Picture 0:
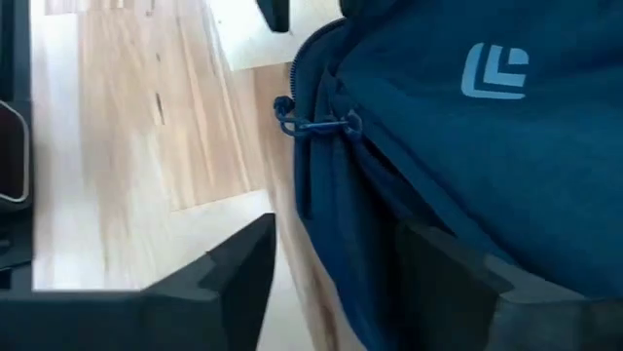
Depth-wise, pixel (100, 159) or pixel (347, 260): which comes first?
Looks like pixel (347, 260).

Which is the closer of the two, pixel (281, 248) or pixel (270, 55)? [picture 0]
Going with pixel (281, 248).

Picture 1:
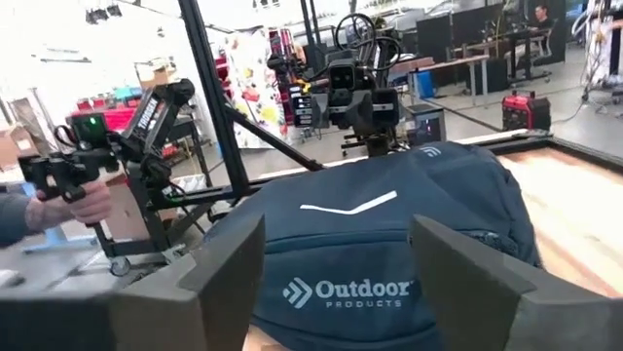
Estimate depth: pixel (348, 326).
Its depth is about 280 millimeters.

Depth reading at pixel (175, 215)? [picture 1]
Maybe 2307 millimeters.

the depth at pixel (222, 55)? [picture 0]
Roughly 181 millimeters.

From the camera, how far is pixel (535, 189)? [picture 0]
It's 97 millimeters away.

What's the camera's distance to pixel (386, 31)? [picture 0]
Approximately 134 millimeters.

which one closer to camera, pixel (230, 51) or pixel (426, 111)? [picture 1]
That's pixel (426, 111).

